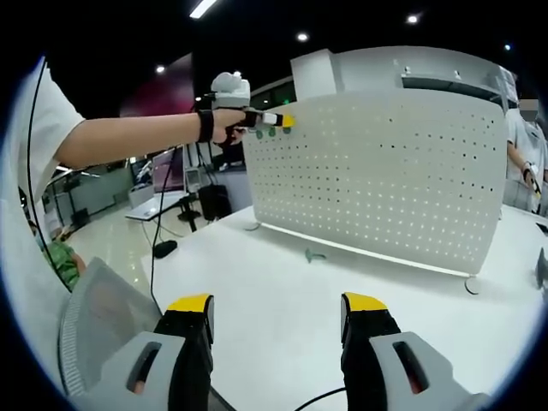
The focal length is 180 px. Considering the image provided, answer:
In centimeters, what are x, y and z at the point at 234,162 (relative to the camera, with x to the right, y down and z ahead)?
(-74.9, -86.1, 302.7)

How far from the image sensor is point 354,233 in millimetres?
406

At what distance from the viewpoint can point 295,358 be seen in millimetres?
195

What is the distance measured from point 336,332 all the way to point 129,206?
18.890 ft

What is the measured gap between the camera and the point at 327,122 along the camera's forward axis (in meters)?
0.35

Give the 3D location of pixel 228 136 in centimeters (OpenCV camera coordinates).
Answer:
(-9.6, -14.8, 32.6)

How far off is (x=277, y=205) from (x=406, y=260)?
1.289ft

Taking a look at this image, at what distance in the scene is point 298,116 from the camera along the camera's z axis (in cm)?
39.2

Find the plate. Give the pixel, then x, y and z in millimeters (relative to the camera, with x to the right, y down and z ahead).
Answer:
(377,171), at (202, -80, 320)

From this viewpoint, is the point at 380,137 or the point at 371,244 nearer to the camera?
the point at 380,137

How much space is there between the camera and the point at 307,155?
1.375ft

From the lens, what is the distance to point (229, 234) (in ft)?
2.00

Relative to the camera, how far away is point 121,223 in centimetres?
341.6

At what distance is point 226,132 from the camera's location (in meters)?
0.32

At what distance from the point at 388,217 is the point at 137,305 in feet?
1.83

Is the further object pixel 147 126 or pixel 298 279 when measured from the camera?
pixel 298 279

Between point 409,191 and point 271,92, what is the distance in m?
4.28

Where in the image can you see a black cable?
(153, 265)

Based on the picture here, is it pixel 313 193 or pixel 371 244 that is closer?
pixel 371 244

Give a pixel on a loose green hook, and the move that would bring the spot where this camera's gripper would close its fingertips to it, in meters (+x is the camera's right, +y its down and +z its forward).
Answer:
(312, 254), offset (0.077, 0.051, 0.303)
